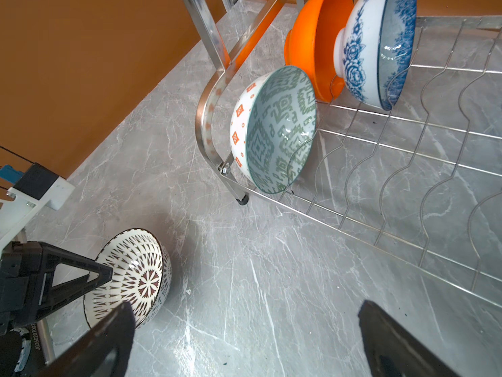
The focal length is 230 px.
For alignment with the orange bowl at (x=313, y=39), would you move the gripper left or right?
It's right for the orange bowl at (x=313, y=39).
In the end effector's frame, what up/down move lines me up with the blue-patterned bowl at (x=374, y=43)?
Move 10.0 centimetres up.
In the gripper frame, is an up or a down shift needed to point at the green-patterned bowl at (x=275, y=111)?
Shift up.
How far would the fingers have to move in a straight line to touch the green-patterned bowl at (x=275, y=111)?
Something like 22.3 centimetres.
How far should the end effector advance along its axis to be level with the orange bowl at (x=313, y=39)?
19.6 centimetres in the pointing direction.
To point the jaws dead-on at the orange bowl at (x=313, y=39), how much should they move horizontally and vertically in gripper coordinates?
Move the gripper 6.9 centimetres right and 10.5 centimetres up.
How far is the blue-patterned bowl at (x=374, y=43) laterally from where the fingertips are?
11.2 centimetres right or so.
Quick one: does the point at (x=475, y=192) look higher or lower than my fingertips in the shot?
In the shot, the point at (x=475, y=192) appears higher than the fingertips.
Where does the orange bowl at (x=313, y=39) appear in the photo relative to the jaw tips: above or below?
In the photo, the orange bowl at (x=313, y=39) is above the jaw tips.
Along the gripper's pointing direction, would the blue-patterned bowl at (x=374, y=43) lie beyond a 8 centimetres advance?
yes
